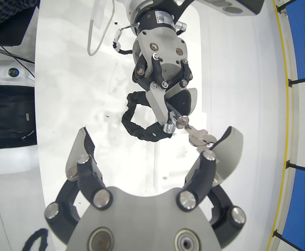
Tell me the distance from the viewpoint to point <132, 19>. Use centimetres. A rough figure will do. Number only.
17
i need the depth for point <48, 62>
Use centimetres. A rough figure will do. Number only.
33
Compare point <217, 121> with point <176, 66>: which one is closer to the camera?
point <176, 66>
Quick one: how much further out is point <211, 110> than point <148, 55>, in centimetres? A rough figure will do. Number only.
112
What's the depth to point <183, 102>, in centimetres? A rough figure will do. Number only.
15
